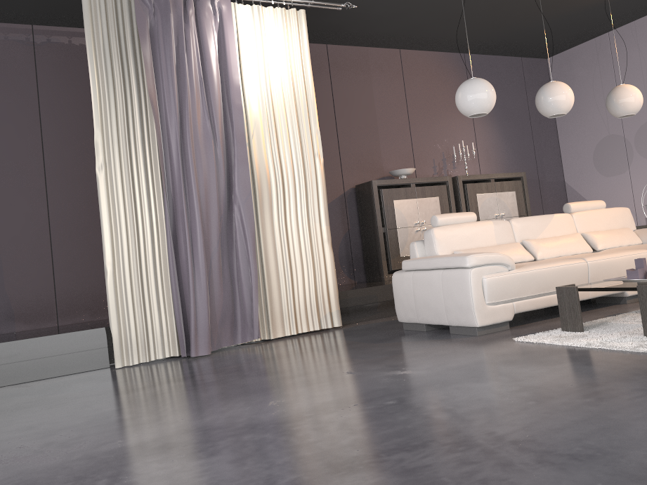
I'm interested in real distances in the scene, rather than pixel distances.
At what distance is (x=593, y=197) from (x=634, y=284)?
5.02 metres

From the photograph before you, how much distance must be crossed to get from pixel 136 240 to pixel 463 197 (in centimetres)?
391

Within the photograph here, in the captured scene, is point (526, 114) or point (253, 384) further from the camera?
point (526, 114)

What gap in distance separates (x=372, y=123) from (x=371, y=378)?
450 cm

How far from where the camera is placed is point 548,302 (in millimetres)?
4321

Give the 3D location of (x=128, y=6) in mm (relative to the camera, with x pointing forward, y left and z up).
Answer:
(4779, 1519, 1835)

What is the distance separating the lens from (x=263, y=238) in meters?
5.15

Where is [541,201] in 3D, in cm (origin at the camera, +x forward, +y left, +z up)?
(825, -292, 54)

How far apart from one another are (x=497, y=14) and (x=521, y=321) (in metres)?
3.68

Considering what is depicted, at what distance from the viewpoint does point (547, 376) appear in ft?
8.91

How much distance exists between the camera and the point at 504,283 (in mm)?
4118

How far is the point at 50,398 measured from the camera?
3682 millimetres

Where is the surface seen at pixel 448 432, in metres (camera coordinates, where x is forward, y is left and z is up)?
(2.10, -0.42, -0.63)

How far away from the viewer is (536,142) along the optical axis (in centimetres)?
829

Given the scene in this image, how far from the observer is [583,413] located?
2128 mm

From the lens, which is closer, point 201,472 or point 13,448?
point 201,472

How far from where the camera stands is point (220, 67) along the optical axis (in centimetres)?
500

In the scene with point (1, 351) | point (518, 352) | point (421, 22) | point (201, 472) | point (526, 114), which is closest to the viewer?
point (201, 472)

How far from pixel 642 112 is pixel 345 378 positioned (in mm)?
5986

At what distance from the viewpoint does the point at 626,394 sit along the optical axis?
2.28 m

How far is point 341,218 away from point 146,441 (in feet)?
15.0

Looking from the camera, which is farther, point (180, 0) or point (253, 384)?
point (180, 0)

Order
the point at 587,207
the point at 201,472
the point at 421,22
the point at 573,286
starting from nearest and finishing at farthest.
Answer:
the point at 201,472, the point at 573,286, the point at 587,207, the point at 421,22
